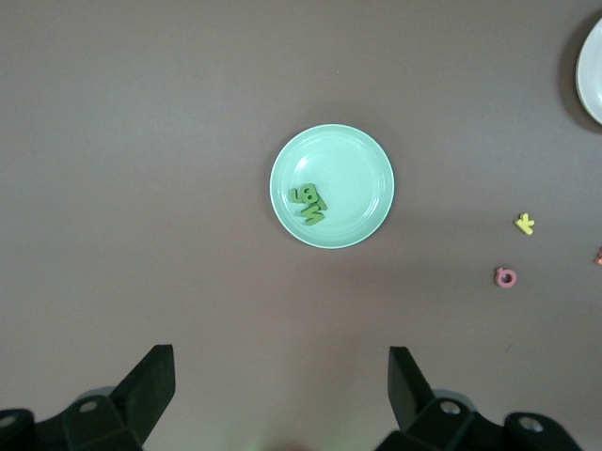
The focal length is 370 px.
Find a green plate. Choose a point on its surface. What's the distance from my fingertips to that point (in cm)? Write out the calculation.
Where the fingertips would meet: pixel (281, 367), depth ≈ 16.4 cm
Green plate: pixel (335, 157), depth ≈ 60.1 cm
Forward = object depth - fingertip depth = 60.1 - 16.4 = 43.7 cm
Right of the fingertips ≈ 6.2 cm
Down from the fingertips ≈ -18.1 cm
Straight-line distance = √(forward² + right² + down²) = √(43.7² + 6.2² + (-18.1)²) = 47.7 cm
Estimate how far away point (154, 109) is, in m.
0.596
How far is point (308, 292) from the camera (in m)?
0.646
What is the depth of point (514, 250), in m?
0.628
